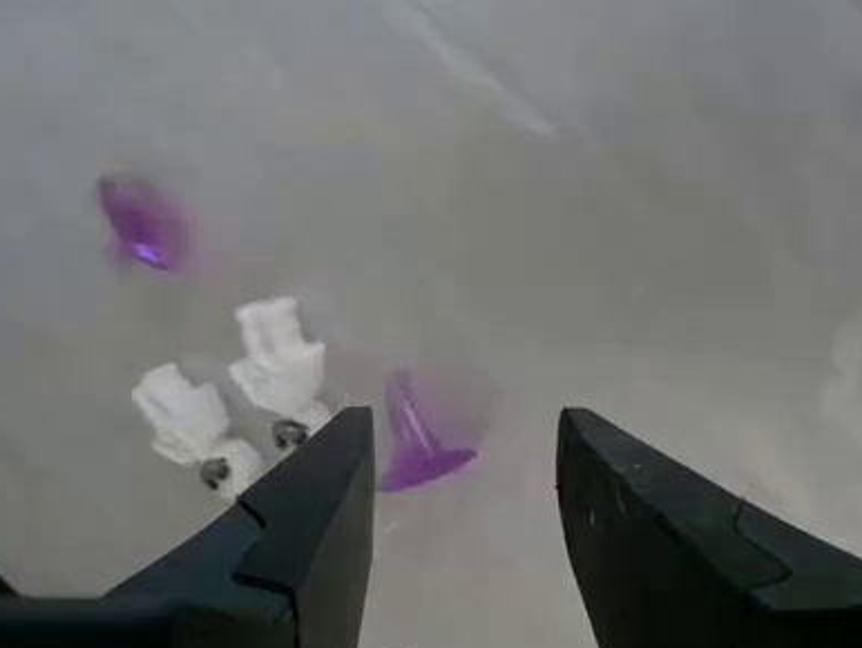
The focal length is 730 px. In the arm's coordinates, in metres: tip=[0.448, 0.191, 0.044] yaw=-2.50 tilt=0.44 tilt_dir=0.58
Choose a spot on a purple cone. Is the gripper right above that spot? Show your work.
Purple cone: at (425, 461)
Spot straight below the gripper: (545, 369)
Gap right in the image ≈ -0.024 m
Gap up in the image ≈ -0.024 m
Image right, in the arm's axes = (cos(yaw), sin(yaw)) = (cos(-2.50), sin(-2.50)) = (-0.801, -0.598)
Image up, in the arm's axes = (-sin(yaw), cos(yaw)) = (0.598, -0.801)
Move = gap right * image right + gap up * image up = -0.024 * (-0.801, -0.598) + (-0.024) * (0.598, -0.801) = (0.005, 0.034) m
New position = tip + move = (0.448, 0.191) + (0.005, 0.034) = (0.453, 0.225) m
Distance to move = sqrt(0.005^2 + 0.034^2) = 0.034 m
Lined up (within 0.02 m)? 0.034 >= 0.02, so no
